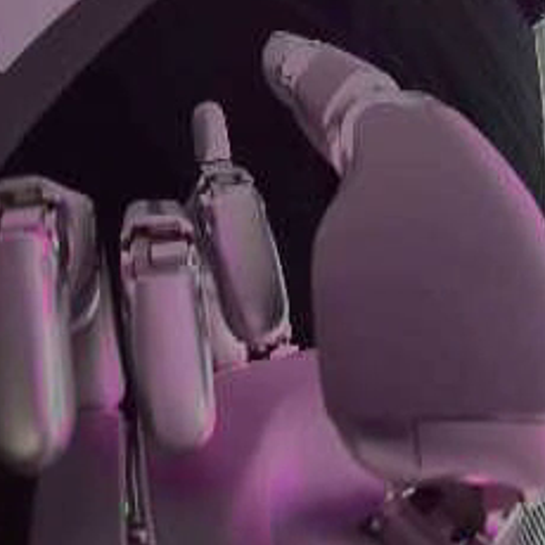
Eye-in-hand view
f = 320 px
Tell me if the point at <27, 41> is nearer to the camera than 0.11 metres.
Nope
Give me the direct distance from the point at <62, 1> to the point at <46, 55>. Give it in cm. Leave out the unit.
4.5
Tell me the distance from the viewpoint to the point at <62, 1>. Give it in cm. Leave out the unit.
14.9
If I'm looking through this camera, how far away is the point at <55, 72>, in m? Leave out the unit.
0.204
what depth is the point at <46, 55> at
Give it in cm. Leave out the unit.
17.8
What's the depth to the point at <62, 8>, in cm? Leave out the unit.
15.3
